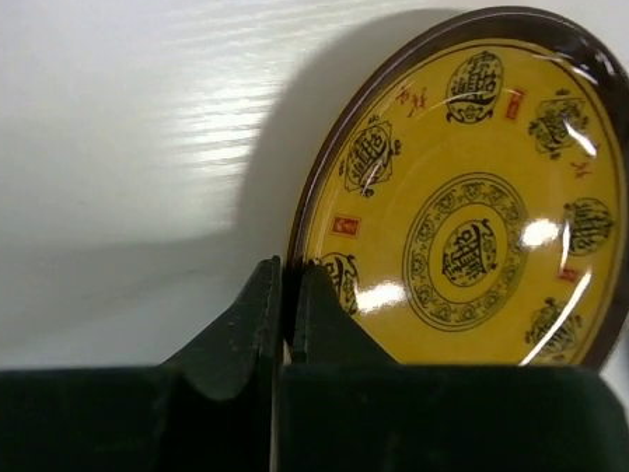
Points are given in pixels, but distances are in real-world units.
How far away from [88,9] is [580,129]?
0.493 ft

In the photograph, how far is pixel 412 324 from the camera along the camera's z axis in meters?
0.17

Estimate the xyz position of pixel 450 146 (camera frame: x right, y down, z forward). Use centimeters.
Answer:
(4.0, -2.7, 16.0)

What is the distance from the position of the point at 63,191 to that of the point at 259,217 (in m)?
0.05

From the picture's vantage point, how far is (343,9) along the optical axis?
5.98 inches

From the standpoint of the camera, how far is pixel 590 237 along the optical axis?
190 millimetres

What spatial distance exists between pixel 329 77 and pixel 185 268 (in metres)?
0.07

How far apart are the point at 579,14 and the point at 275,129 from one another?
115mm

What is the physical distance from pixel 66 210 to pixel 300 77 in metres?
0.07

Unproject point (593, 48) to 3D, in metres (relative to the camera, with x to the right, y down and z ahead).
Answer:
(0.087, -0.059, 0.166)

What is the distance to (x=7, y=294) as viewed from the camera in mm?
138

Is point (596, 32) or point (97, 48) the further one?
point (596, 32)

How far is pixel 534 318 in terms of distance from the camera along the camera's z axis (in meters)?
0.19

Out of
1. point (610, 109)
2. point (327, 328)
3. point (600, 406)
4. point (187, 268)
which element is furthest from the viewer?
point (610, 109)

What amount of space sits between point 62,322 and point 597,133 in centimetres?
17.3

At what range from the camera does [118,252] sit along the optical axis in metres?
0.15

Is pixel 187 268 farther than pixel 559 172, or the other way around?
pixel 559 172

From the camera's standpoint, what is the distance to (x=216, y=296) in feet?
0.52

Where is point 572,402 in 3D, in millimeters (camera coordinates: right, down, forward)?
(16, 10, 33)

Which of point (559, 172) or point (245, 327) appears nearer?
point (245, 327)

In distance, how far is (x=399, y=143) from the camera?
154mm

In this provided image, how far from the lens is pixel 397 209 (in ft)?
0.52

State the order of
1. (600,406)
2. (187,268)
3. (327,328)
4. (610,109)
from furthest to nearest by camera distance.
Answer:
(610,109) → (187,268) → (327,328) → (600,406)
